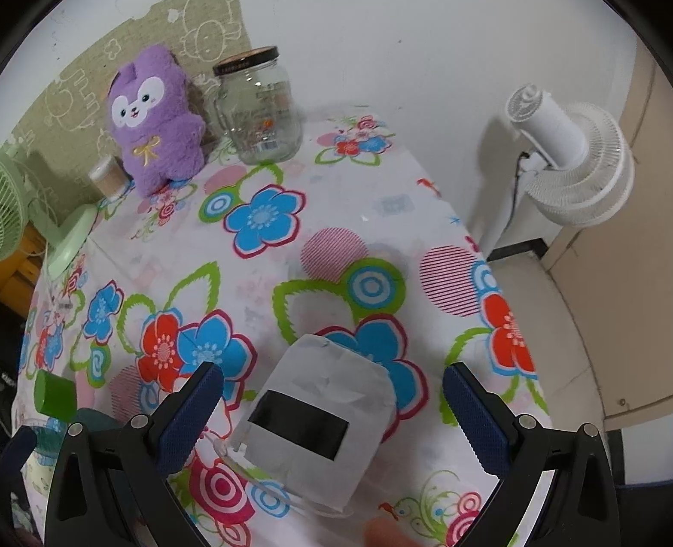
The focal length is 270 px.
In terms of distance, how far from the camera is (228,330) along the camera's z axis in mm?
186

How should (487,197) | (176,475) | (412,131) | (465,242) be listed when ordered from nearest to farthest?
(176,475) → (465,242) → (412,131) → (487,197)

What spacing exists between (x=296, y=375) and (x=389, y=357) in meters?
0.079

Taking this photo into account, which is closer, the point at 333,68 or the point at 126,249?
the point at 126,249

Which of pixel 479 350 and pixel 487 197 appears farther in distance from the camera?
pixel 487 197

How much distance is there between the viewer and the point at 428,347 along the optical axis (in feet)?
0.546

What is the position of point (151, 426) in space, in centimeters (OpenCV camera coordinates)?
(-5.8, 4.7, 5.7)

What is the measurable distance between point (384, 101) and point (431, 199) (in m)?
0.279

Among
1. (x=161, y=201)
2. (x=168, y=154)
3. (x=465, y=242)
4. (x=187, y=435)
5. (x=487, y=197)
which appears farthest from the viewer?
(x=487, y=197)

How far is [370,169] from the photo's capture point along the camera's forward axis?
10.73 inches

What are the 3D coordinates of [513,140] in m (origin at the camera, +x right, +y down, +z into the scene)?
(0.442, -0.340, 0.491)

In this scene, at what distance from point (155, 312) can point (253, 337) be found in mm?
110

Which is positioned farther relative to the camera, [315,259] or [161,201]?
[161,201]

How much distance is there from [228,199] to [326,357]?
230 millimetres

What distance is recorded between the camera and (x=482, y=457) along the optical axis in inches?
2.51

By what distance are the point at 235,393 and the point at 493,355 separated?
0.183m

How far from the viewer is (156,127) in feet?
0.794

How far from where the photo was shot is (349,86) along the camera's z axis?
0.360 meters

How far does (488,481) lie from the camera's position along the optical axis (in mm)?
109

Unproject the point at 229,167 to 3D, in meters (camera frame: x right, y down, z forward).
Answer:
(-0.140, -0.142, 0.310)

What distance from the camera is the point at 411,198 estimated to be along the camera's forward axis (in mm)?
244

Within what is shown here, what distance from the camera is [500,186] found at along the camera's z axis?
62.2cm

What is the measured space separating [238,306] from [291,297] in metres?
0.043
